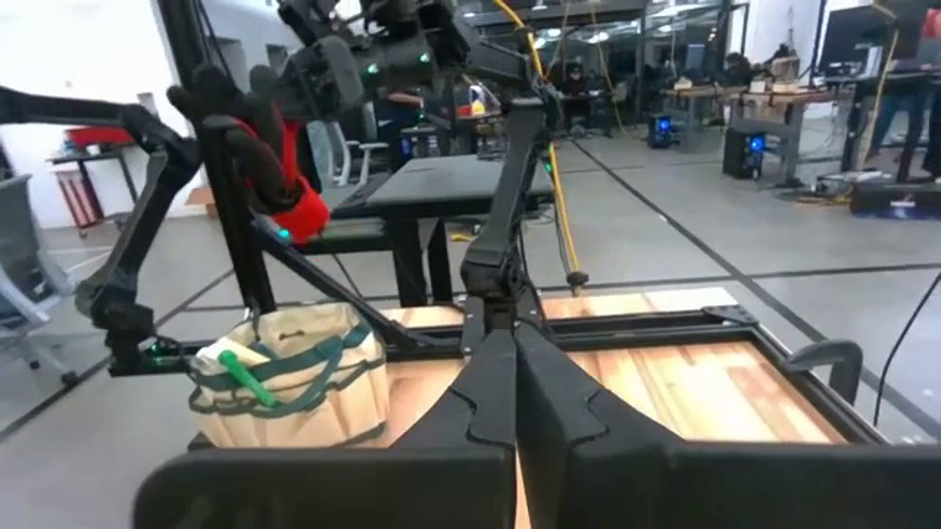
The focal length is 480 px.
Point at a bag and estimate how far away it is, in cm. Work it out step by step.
Location: (299, 397)
Edge pixels: (191, 376), (385, 376)
Apparent size = 385 - 191 = 194 px
Actual size ≈ 20.1 cm
Depth = focal length * actual size / apparent size = 480 * 20.1 / 194 = 49.7 cm
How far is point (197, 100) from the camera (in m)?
0.424
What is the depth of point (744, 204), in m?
4.036
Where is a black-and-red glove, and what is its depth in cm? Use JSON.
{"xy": [269, 141], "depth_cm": 42.8}
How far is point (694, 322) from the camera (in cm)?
73.2
